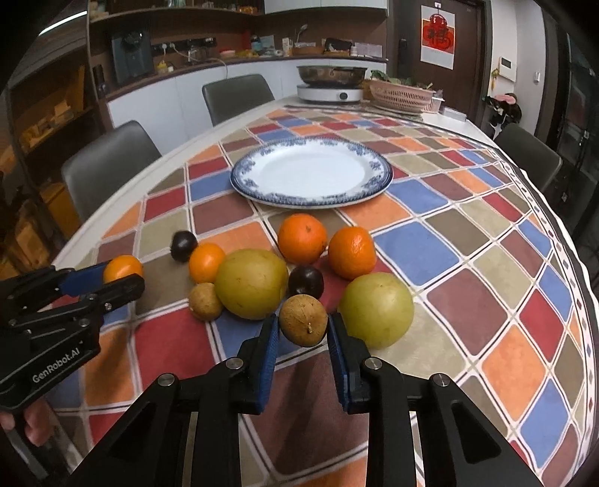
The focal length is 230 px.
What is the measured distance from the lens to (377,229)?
0.714 feet

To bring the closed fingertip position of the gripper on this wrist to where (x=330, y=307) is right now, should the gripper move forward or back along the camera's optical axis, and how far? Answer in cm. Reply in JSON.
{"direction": "forward", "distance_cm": 3.4}

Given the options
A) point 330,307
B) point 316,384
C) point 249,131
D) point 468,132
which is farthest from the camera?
point 468,132

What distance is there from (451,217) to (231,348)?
0.874 ft

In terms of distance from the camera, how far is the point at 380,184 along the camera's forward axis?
25.1 centimetres

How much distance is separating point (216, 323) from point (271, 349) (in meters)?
0.086

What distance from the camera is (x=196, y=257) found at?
0.168 metres

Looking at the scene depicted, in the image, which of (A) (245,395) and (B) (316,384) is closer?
(A) (245,395)

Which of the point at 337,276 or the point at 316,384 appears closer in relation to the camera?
the point at 316,384

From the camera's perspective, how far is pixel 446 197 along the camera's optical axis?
260 millimetres

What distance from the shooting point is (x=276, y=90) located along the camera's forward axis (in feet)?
4.936

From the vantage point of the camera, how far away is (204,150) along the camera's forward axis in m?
0.406

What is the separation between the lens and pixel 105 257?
211 millimetres

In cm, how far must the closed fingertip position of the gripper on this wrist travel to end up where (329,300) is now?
4.3

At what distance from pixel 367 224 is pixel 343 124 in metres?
0.376

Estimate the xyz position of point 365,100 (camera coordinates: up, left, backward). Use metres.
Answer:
(0.631, -0.251, -0.745)

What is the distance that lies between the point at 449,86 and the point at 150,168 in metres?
2.445

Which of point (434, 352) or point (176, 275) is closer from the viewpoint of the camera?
point (434, 352)

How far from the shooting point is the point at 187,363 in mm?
135

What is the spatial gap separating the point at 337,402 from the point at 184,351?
0.110 m

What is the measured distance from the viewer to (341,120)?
0.501 meters

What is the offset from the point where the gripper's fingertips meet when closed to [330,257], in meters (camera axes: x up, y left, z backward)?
(0.037, -0.019, -0.042)

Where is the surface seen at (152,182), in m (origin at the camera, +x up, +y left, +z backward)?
(0.135, 0.270, -0.334)

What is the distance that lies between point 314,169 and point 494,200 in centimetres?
29.2

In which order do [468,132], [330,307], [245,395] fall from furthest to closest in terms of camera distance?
[468,132]
[330,307]
[245,395]

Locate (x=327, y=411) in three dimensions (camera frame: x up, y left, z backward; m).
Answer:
(-0.091, -0.015, -0.115)

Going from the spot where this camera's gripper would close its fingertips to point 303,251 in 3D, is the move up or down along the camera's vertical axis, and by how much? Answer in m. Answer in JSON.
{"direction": "up", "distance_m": 0.042}
